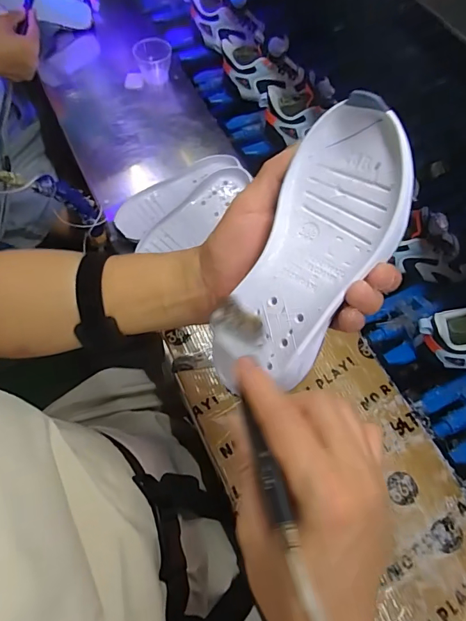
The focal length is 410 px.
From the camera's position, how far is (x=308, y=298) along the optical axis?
0.899ft

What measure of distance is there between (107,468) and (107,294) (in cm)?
14.3

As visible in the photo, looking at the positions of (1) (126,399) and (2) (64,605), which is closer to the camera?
(2) (64,605)

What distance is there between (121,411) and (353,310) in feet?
1.244

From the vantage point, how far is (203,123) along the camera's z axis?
0.679 metres

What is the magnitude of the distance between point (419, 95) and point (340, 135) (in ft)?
2.102

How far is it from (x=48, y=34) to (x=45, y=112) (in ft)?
0.490

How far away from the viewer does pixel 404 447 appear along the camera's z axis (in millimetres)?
458

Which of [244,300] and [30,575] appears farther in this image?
[244,300]

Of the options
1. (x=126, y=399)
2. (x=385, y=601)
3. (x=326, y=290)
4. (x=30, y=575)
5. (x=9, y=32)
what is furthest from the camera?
(x=9, y=32)

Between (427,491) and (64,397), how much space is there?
1.443 ft

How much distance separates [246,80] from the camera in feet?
2.304

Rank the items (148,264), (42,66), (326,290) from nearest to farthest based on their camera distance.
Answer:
(326,290)
(148,264)
(42,66)

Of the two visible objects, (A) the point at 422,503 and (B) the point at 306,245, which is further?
(A) the point at 422,503

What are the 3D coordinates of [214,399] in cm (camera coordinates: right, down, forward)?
(-2.1, 10.4, 48.4)

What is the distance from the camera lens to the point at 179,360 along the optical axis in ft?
1.649

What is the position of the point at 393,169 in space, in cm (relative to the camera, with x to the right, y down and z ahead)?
(9.6, -8.4, 24.6)

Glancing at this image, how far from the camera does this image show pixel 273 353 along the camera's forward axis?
0.937 ft

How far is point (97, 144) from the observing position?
67.1 cm

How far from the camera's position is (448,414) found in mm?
506

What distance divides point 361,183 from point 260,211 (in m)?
0.069

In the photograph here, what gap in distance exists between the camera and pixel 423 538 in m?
0.421

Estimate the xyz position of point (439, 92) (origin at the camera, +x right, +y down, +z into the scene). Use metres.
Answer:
(0.373, -0.394, 0.748)
